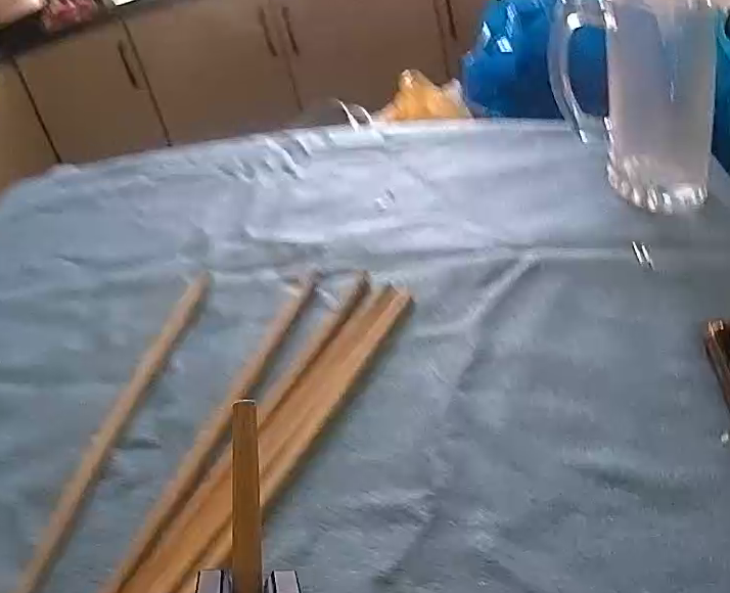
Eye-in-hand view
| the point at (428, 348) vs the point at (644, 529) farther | point at (428, 348) |
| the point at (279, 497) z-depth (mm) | 261 |
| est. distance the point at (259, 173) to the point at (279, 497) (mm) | 328 |
